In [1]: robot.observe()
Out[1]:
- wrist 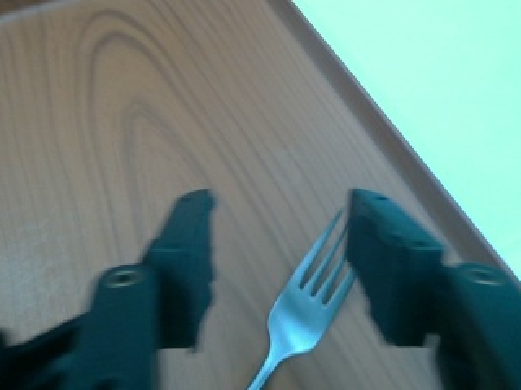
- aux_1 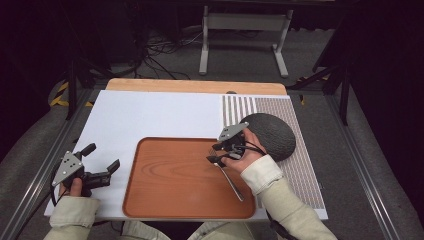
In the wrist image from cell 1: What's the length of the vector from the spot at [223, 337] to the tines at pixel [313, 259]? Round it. 5 centimeters.
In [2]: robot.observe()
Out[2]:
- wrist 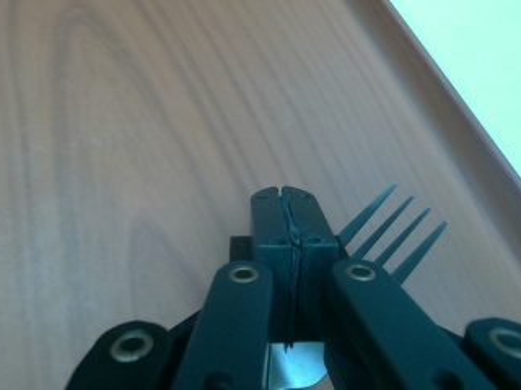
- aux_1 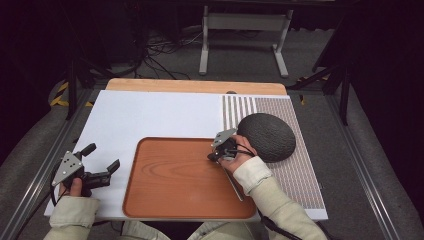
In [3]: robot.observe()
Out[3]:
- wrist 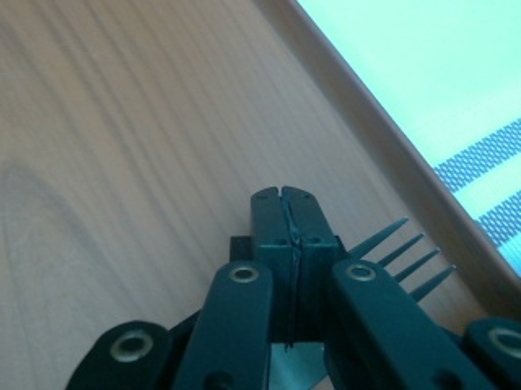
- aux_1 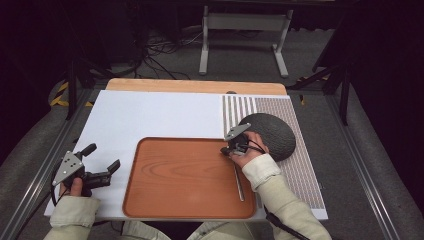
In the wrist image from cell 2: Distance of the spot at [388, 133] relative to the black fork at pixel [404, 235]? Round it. 4 centimeters.
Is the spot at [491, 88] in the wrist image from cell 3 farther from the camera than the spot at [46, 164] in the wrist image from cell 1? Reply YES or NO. NO.
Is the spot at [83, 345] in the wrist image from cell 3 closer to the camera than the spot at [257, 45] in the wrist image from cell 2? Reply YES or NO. YES.
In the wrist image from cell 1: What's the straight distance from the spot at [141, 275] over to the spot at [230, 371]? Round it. 9 centimeters.
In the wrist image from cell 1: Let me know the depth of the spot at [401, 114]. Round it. 21 centimeters.
